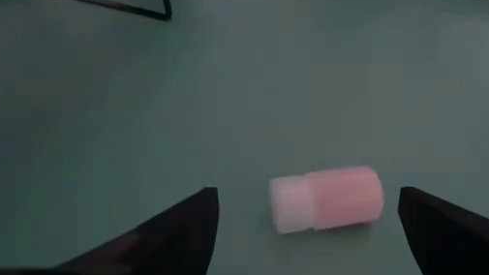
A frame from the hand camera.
the bottle at x=329, y=198 aperture needed (mm) = 33
the white cap at x=292, y=199 width across (mm) = 24
length estimate for the bottle at x=329, y=198 (mm) = 64
